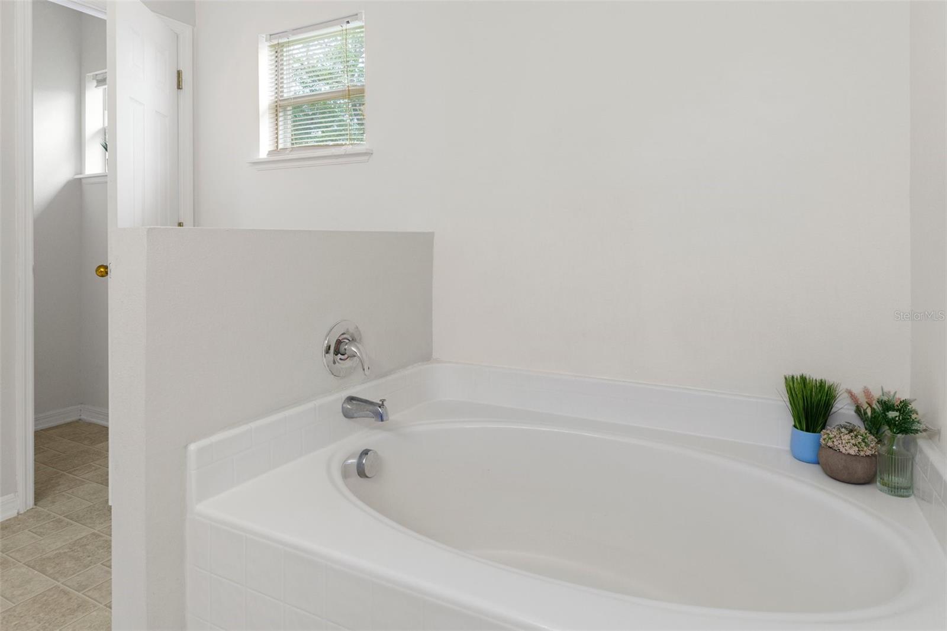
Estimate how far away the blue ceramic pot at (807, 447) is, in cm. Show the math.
Edges: (793, 426), (817, 463)
True size ≈ 12.4 cm
Size in pixels = √((817 − 793)² + (463 − 426)²) = 44 px
Focal length ≈ 570 px
Depth = focal length × true size ÷ size in pixels = 570 × 12.4 ÷ 44 = 160.6 cm
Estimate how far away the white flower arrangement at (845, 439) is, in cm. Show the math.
Edges: (821, 434), (878, 444)
True size ≈ 14.9 cm
Size in pixels = √((878 − 821)² + (444 − 434)²) = 58 px
Depth = focal length × true size ÷ size in pixels = 570 × 14.9 ÷ 58 = 146.4 cm
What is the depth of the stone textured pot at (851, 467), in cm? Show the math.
Edges: (819, 462), (876, 471)
True size ≈ 14.8 cm
Size in pixels = √((876 − 819)² + (471 − 462)²) = 58 px
Depth = focal length × true size ÷ size in pixels = 570 × 14.8 ÷ 58 = 145.4 cm
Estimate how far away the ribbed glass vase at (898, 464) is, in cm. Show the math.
Edges: (898, 434), (893, 496)
True size ≈ 15.0 cm
Size in pixels = √((898 − 893)² + (496 − 434)²) = 62 px
Depth = focal length × true size ÷ size in pixels = 570 × 15.0 ÷ 62 = 137.9 cm
